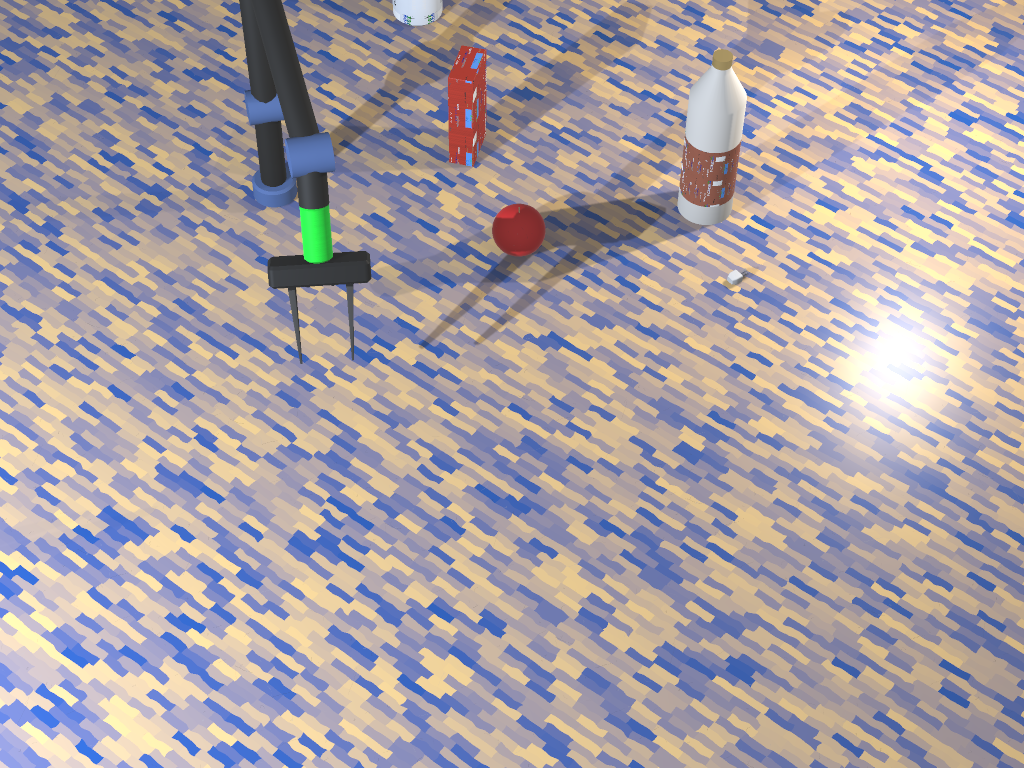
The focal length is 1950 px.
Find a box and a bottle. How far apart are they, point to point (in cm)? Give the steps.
Box: at (467, 105), depth ≈ 310.8 cm
Bottle: at (712, 143), depth ≈ 299.3 cm
Offset in the image plane ≈ 38.5 cm
Depth offset = 310.8 − 299.3 = 11.5 cm
Total distance = √(offset in the image plane² + depth offset²) = √(38.5² + 11.5²) = 40.2 cm
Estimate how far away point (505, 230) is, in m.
3.021
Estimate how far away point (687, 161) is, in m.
3.051
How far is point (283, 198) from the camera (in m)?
3.123
